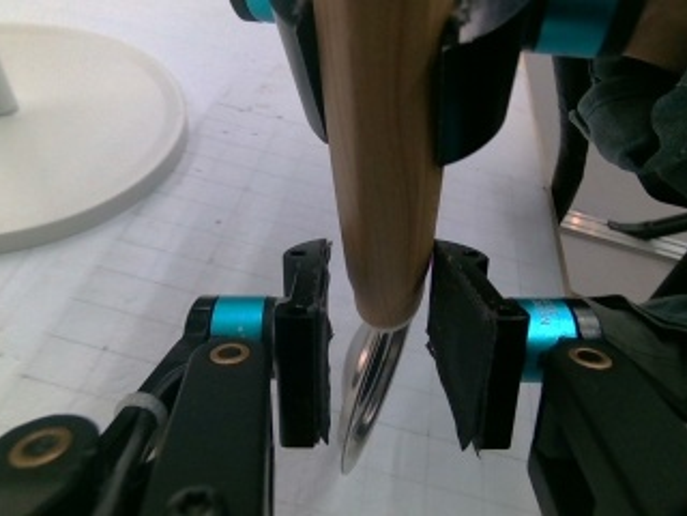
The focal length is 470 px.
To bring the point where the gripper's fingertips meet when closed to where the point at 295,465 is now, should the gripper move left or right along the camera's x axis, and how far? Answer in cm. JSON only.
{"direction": "left", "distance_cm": 2.6}

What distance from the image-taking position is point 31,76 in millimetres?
289

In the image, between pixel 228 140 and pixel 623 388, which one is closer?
pixel 623 388

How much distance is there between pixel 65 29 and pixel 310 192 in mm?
224

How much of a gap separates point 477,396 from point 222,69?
344mm

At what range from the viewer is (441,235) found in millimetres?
280

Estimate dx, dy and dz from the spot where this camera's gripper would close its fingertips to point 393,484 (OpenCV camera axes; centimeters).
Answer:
(1.2, 8.2, 7.0)

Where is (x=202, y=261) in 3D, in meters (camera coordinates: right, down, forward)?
(-0.071, 0.002, 0.236)

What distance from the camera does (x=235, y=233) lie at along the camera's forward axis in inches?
9.89

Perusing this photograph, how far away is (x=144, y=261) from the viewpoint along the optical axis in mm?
229

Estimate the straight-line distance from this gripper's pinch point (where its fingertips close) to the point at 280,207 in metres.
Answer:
0.167

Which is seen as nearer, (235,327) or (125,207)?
(235,327)

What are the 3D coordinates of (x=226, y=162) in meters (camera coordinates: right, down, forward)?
(-0.073, -0.059, 0.287)

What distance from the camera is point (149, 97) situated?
0.974 feet

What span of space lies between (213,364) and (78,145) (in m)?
0.246

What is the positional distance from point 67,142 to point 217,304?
0.768 feet

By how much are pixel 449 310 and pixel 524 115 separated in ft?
1.172

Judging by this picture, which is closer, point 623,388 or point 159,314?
point 623,388

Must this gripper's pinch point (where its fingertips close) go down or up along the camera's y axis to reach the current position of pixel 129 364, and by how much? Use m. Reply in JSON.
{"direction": "down", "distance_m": 0.038}

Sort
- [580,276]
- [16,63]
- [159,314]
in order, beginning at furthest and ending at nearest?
[580,276] > [16,63] > [159,314]

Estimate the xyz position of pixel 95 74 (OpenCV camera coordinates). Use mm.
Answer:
(-164, -121, 303)

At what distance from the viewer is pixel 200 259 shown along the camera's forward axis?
9.29 inches

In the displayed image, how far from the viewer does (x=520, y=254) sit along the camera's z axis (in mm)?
282

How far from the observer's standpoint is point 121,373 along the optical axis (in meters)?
0.192

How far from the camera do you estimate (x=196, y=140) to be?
0.295 meters

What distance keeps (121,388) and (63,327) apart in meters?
0.040

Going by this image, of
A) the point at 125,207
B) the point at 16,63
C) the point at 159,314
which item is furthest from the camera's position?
the point at 16,63
